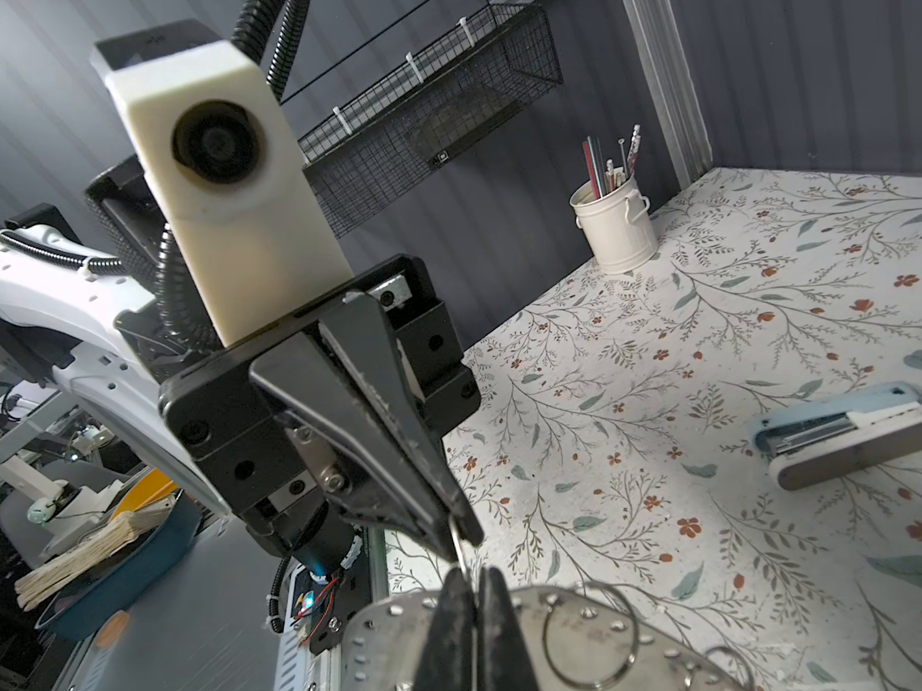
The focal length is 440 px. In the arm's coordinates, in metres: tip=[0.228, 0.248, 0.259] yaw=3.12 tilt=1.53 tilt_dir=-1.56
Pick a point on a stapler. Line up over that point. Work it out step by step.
Stapler: pixel (822, 439)
Spot straight below the gripper: below the picture
Gap right in the picture ≈ 0.158 m
Gap up in the picture ≈ 0.173 m
Picture right, in the arm's axes = (cos(yaw), sin(yaw)) = (cos(3.12), sin(3.12)) = (-1.000, 0.022)
Picture up, in the arm's axes = (-sin(yaw), cos(yaw)) = (-0.022, -1.000)
Move = gap right · picture right + gap up · picture up = 0.158 · (-1.000, 0.022) + 0.173 · (-0.022, -1.000) = (-0.162, -0.170) m
Target = tip + move = (0.228, 0.248) + (-0.162, -0.170) = (0.066, 0.078) m
Distance to move = √((-0.162)² + (-0.170)²) = 0.235 m
Lined up before the move (within 0.02 m)? 0.235 ≥ 0.02, so no
